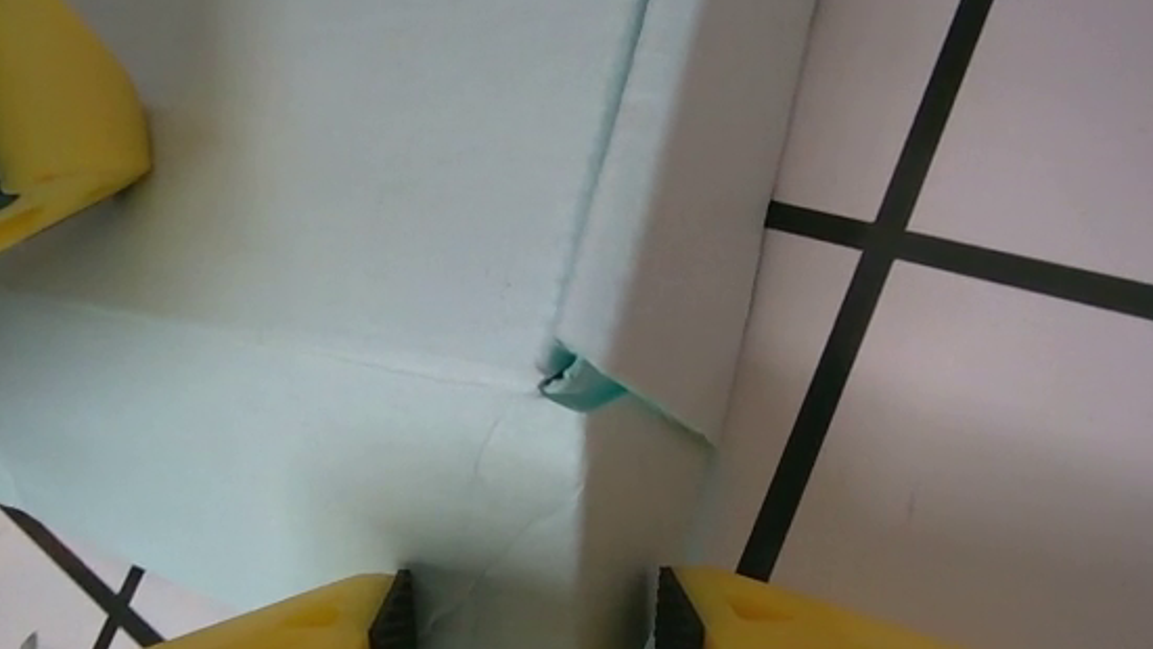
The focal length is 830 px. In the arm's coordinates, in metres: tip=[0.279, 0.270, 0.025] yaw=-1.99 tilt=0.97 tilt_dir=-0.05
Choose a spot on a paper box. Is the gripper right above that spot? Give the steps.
Paper box: at (461, 55)
Where the gripper would land: (536, 615)
Gap right in the picture ≈ 0.006 m, ignoring height (the point only appears left of the landing spot because of the viewpoint)
Gap up in the picture ≈ 0.057 m
Picture right, in the arm's axes = (cos(yaw), sin(yaw)) = (cos(-1.99), sin(-1.99)) = (-0.407, -0.913)
Picture up, in the arm's axes = (-sin(yaw), cos(yaw)) = (0.913, -0.407)
Move = gap right × picture right + gap up × picture up = 0.006 × (-0.407, -0.913) + 0.057 × (0.913, -0.407) = (0.050, -0.029) m
New position = tip + move = (0.279, 0.270) + (0.050, -0.029) = (0.329, 0.241) m
Length of the move = √(0.050² + (-0.029)²) = 0.058 m
Lined up (within 0.02 m)? 0.058 ≥ 0.02, so no
